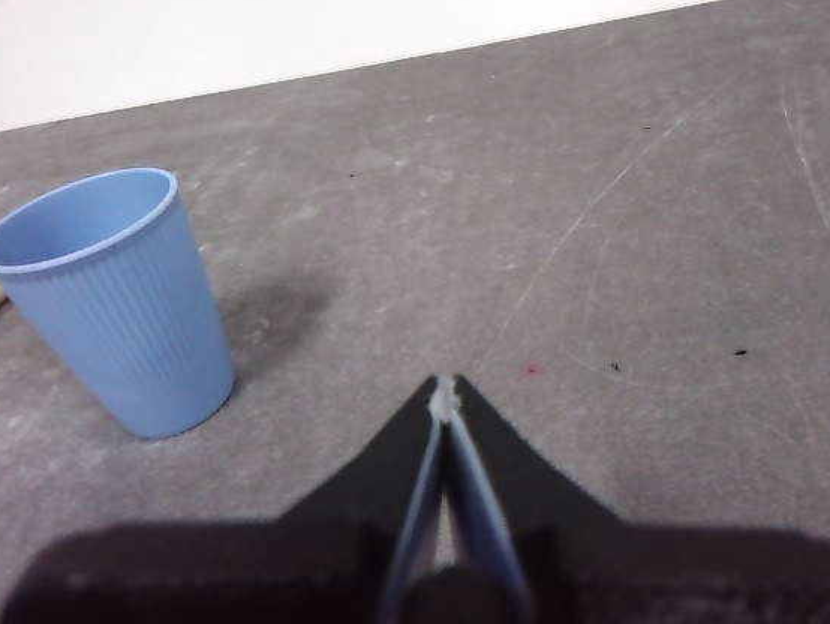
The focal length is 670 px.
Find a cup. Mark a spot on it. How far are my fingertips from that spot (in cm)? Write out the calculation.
Where the fingertips would meet: at (445, 392), depth ≈ 13.4 cm
Cup: at (96, 260), depth ≈ 25.0 cm
Ahead = object depth - fingertip depth = 25.0 - 13.4 = 11.6 cm
Right of the fingertips ≈ -12.9 cm
Down from the fingertips ≈ -2.7 cm
Distance = √(ahead² + right² + down²) = √(11.6² + (-12.9)² + (-2.7)²) = 17.6 cm
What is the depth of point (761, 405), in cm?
26.3
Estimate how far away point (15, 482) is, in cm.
31.0
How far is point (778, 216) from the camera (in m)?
0.36
